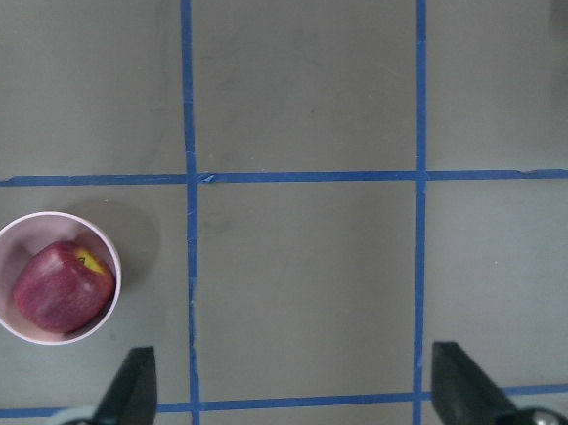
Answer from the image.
Input: what depth is the bowl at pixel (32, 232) at
Answer in mm.
Output: 432 millimeters
Input: How far should the hand move laterally to line up with the apple (mm)?
Output: Left: 172 millimeters
Input: How far does the bowl sit to either side of the jaws (mm)?
Output: Left: 228 millimeters
Input: What is the depth gap between the gripper fingertips and the apple, along the approach direction only (mm)?
Output: 208 millimeters
